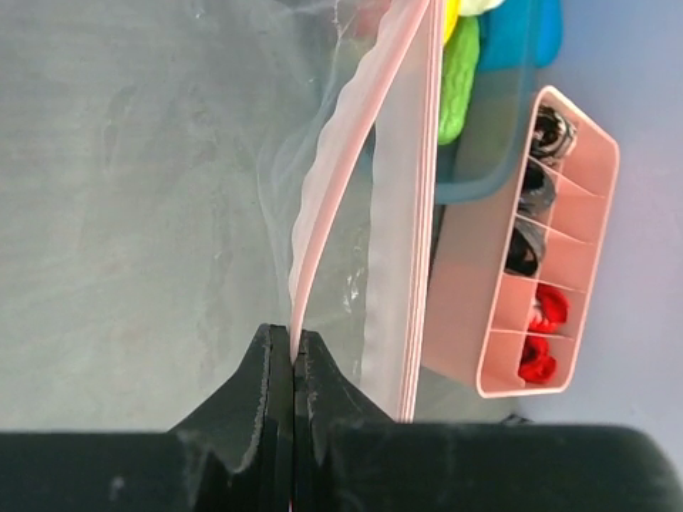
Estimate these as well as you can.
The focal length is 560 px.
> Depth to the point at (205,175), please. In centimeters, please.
The camera sees the point at (205,175) at a depth of 38.2 centimeters.
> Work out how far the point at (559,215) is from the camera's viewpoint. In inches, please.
The depth of the point at (559,215) is 27.6 inches.
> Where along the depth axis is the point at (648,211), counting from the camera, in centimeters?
The range from the camera to the point at (648,211) is 69.3 centimeters.
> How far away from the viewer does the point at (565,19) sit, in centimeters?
Relative to the camera, the point at (565,19) sits at a depth of 71.9 centimeters.
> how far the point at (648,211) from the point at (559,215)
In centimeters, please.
Taking depth into account, the point at (648,211) and the point at (559,215) are 10.1 centimeters apart.
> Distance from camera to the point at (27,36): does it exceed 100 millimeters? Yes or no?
yes
